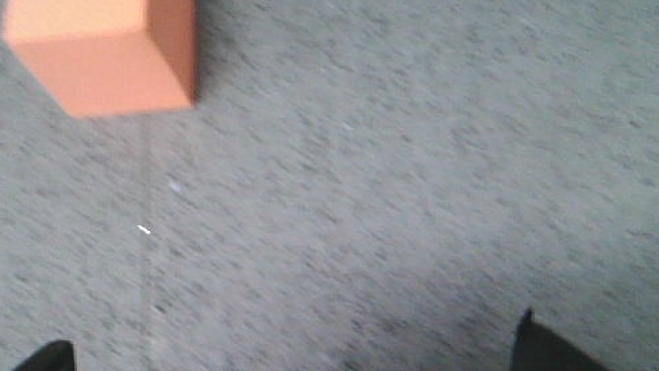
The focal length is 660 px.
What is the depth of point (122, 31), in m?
0.265
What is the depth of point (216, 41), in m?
0.333
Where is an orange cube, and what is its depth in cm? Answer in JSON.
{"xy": [99, 11], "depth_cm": 26.9}
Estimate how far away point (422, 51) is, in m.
0.315
